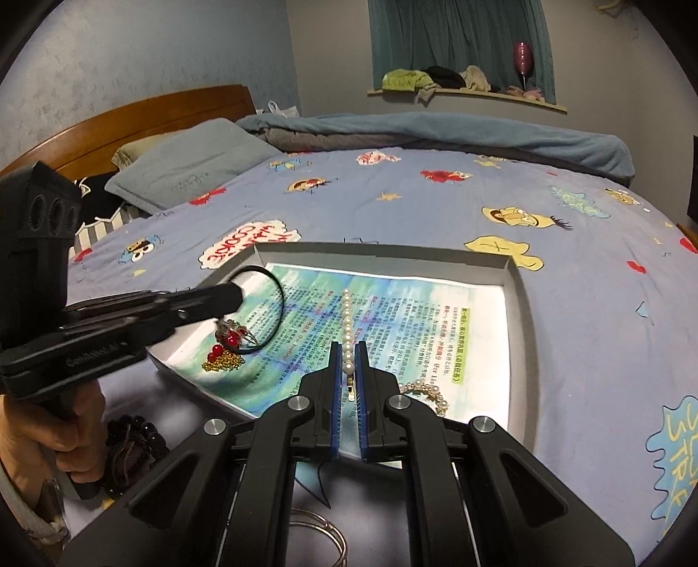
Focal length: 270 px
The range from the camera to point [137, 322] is 8.5 centimeters.
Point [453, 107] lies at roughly 163.3 centimeters from the camera.
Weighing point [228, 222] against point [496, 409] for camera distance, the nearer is point [496, 409].
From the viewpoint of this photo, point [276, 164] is 85.2 centimeters away.
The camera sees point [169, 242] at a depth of 45.4 centimeters.
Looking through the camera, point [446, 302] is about 22.5 centimeters away.
